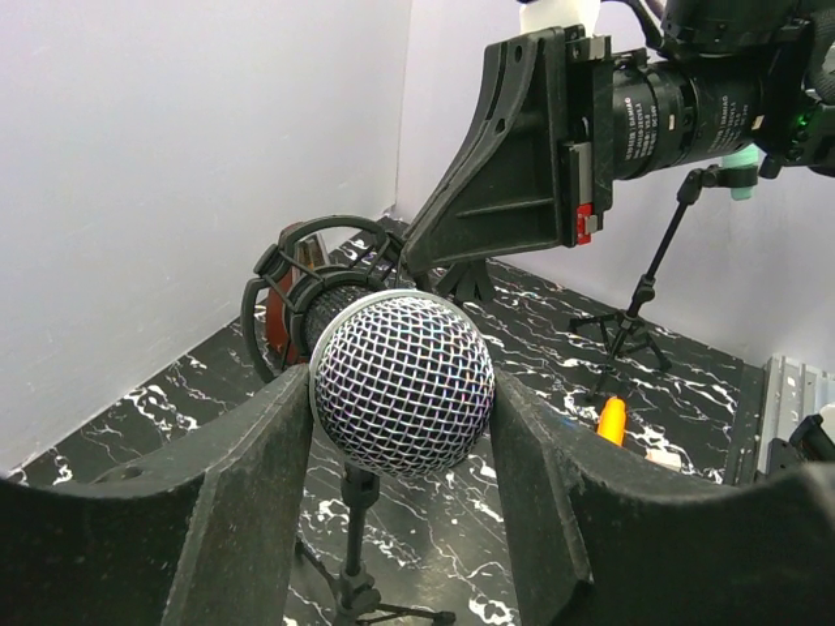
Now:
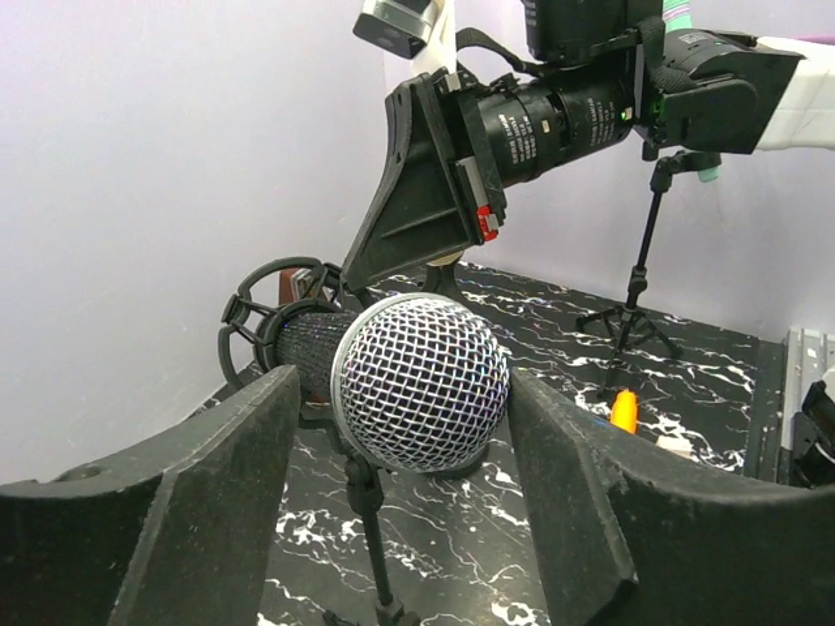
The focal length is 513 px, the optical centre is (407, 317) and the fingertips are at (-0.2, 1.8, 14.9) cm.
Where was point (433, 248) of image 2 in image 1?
[513, 240]
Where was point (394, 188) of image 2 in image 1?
[487, 161]
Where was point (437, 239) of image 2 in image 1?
[520, 230]
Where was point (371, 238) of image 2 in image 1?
[446, 214]
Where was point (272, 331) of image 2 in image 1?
[306, 299]
